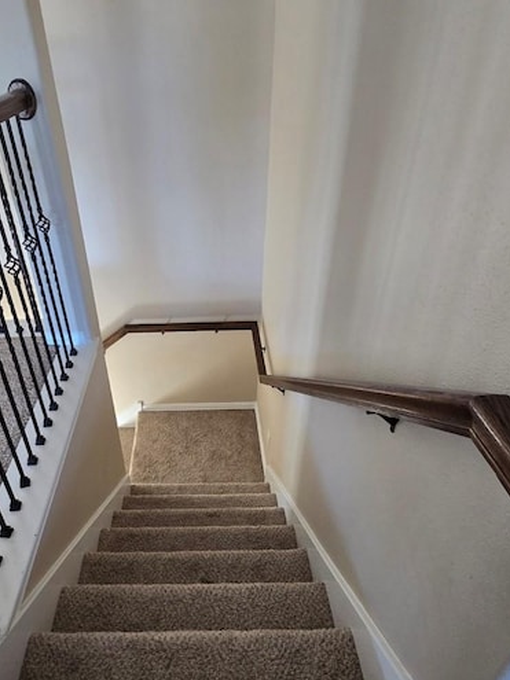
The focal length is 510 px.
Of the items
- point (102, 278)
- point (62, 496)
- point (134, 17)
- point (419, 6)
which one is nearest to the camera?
point (419, 6)

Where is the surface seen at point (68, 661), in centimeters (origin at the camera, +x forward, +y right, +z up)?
(125, -50, -85)

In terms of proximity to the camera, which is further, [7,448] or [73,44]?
[73,44]

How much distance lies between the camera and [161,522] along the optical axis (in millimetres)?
2561

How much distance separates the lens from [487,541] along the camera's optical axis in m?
0.80

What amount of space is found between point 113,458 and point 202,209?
2068 millimetres

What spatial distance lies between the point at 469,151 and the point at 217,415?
438 cm

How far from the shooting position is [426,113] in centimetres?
111

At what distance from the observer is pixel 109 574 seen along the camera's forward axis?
1.87 m

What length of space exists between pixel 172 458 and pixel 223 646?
3266mm

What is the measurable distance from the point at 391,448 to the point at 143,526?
1678 mm

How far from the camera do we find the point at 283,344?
122 inches

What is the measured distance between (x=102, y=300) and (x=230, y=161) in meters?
1.54

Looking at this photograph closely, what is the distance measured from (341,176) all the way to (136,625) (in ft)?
5.22

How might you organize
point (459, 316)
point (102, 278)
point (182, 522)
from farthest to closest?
point (102, 278), point (182, 522), point (459, 316)

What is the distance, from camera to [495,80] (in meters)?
0.84

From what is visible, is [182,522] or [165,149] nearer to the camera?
[182,522]

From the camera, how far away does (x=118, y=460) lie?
2.71 metres

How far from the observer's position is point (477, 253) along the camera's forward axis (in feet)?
2.87

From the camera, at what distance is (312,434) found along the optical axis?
2292 millimetres

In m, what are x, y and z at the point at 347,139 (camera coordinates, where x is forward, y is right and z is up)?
(1.70, 0.27, 0.63)

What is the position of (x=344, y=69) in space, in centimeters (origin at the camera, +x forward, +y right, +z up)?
(172, 27, 85)

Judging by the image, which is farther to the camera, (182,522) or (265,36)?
(265,36)
